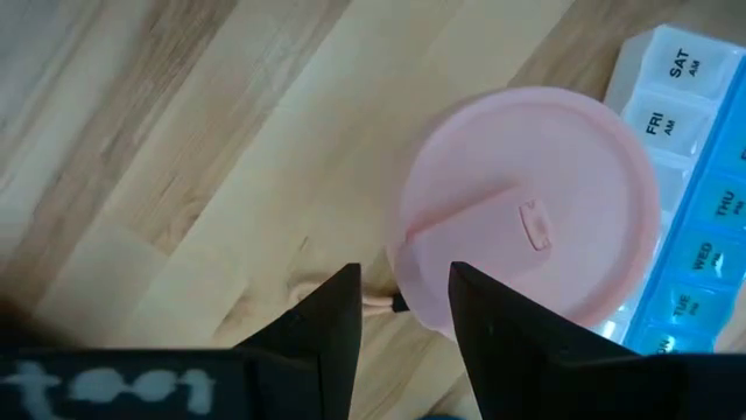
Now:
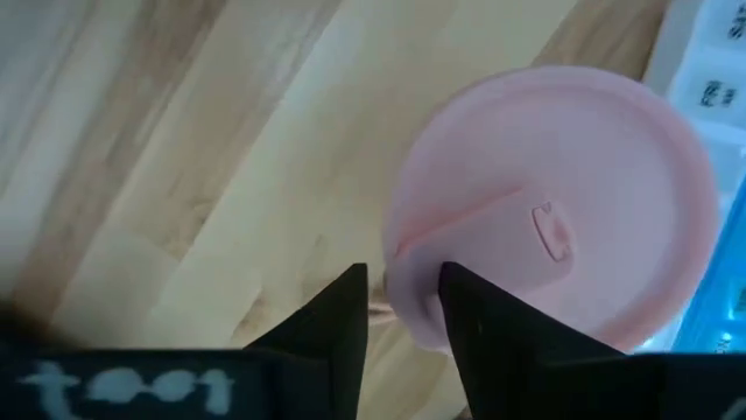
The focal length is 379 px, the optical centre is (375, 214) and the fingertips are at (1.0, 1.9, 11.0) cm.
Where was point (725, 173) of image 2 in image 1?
[667, 191]
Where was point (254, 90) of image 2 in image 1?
[250, 98]
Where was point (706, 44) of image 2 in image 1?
[651, 80]
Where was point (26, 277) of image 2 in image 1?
[12, 268]
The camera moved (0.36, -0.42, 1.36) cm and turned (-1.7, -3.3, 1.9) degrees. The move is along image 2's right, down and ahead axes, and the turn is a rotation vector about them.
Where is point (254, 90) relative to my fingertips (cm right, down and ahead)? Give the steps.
Match in image 1: (250, 98)
Lens distortion: small
With the camera's turn undone = (250, 98) rotated by (1.7, 3.3, -1.9) degrees = (269, 92)
Parallax in x = 269 - 254 = 15 px
Pixels from centre = 269 - 375 = -106 px
Depth = (focal length * move right - pixels from centre * move ahead) / parallax = (379 * 0.36 - (-106) * 1.36) / 15 = (136.44 - (-144.16)) / 15 = 280.6 / 15 = 18.7 cm
Right of the camera = (x - centre x) * depth / focal length = (254 - 375) * 18.7 / 379 = -6.0 cm
Down from the camera = (y - centre y) * depth / focal length = (90 - 214) * 18.7 / 379 = -6.1 cm
Offset = (right, down, depth) - fingertips = (-6.0, -6.1, 18.7) - (1.0, 1.9, 11.0) = (-7.0, -8.0, 7.7) cm
Would closing now pinch that exact spot? no
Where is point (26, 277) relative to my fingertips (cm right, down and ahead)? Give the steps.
Match in image 1: (12, 268)
Lens distortion: small
With the camera's turn undone = (12, 268) rotated by (1.7, 3.3, -1.9) degrees = (55, 265)
Parallax in x = 55 - 26 = 29 px
Pixels from centre = 55 - 375 = -320 px
Depth = (focal length * move right - pixels from centre * move ahead) / parallax = (379 * 0.36 - (-320) * 1.36) / 29 = (136.44 - (-435.2)) / 29 = 571.64 / 29 = 19.7 cm
Right of the camera ≈ -18.4 cm
Down from the camera ≈ 3.3 cm
Offset = (right, down, depth) - fingertips = (-18.4, 3.3, 19.7) - (1.0, 1.9, 11.0) = (-19.4, 1.4, 8.7) cm
Would closing now pinch that exact spot? no
